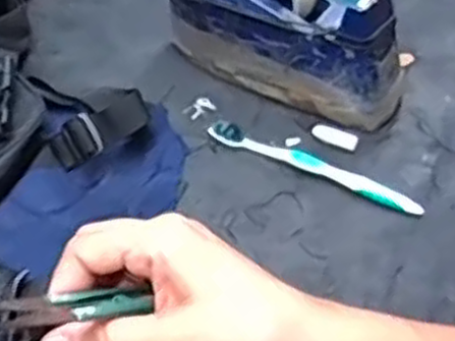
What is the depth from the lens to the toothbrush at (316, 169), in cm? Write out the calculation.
Edge pixels: (208, 126), (423, 209)
Physical size across the line of sight: about 17.8 cm
Size in pixels = sqrt((423 - 208)^2 + (209 - 126)^2) = 230 px
Focal length: about 790 px
Depth = focal length * physical size / size in pixels = 790 * 17.8 / 230 = 61.1 cm
